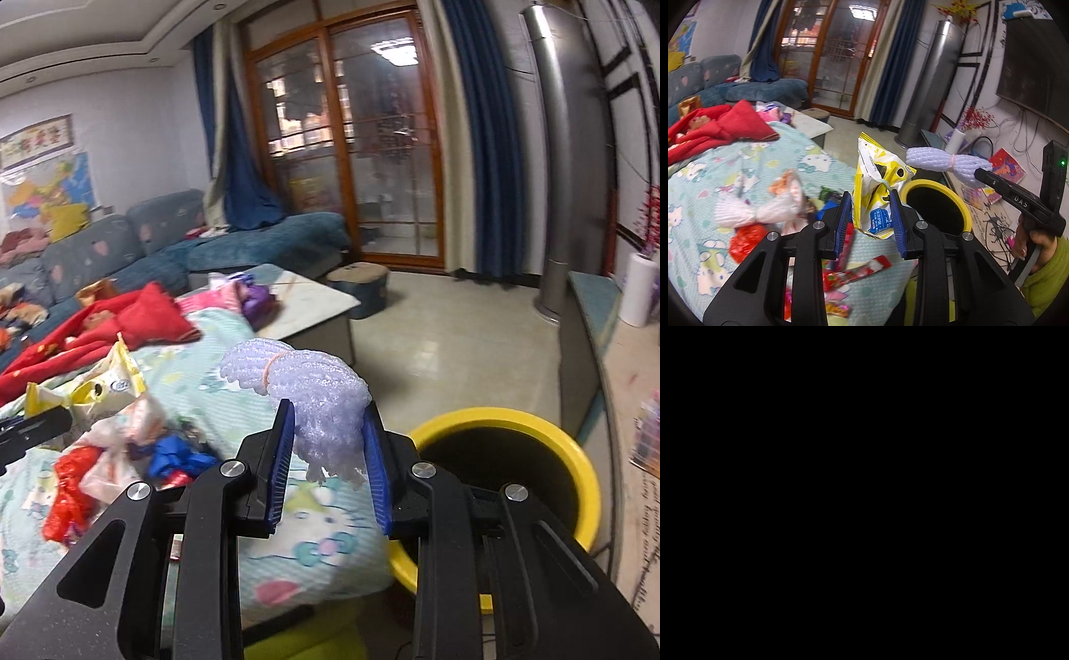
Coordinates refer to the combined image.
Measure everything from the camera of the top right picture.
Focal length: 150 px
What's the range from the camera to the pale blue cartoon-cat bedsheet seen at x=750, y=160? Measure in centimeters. Roughly 31.2 centimeters.
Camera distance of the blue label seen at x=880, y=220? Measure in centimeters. It's about 11.2 centimeters away.
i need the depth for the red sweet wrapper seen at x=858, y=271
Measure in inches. Close to 6.9 inches.
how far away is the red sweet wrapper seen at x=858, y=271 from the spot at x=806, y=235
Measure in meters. Approximately 0.163 meters.
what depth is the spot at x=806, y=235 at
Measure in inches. 2.5 inches or so.
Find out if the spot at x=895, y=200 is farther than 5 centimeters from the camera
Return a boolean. True
